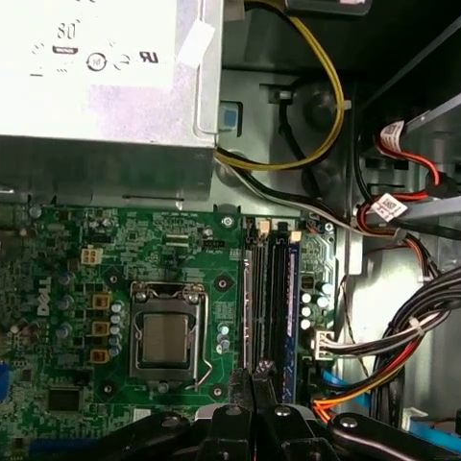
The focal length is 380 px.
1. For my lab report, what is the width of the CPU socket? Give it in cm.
4.6 centimeters
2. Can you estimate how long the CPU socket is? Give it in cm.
6.7 centimeters
